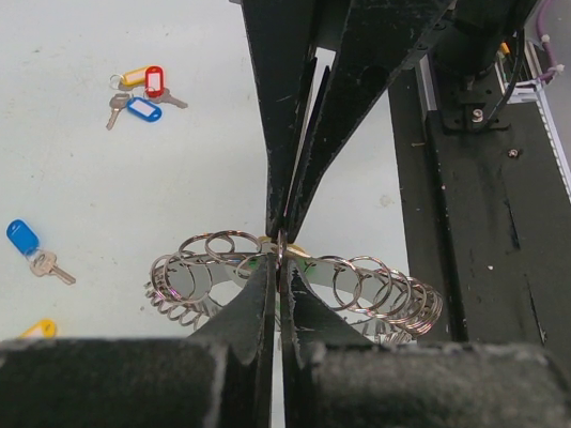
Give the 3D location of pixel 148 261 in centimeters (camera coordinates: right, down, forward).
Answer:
(-13.5, 4.7, 41.0)

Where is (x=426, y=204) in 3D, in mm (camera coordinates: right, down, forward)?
(143, -9, 425)

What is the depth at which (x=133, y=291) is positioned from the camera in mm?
397

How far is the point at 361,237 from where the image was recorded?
41.0cm

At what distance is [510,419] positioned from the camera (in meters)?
0.031

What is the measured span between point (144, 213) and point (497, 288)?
1.146 ft

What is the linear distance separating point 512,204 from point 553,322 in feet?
0.377

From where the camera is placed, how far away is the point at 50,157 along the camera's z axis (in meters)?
0.478

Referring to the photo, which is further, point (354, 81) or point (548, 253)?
point (548, 253)

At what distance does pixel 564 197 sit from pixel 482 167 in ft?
0.263

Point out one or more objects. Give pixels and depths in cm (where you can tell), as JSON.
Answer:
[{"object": "blue-tagged key", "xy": [28, 245], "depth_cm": 41.9}, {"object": "keyring", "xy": [366, 283]}]

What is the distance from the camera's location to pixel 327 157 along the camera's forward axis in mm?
134

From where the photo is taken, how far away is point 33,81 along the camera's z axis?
1.763ft

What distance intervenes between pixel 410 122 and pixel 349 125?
383mm

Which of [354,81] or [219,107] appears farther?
[219,107]

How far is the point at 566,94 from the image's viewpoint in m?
0.467

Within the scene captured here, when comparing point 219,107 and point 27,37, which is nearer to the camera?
point 219,107

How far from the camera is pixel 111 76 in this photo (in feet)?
1.745
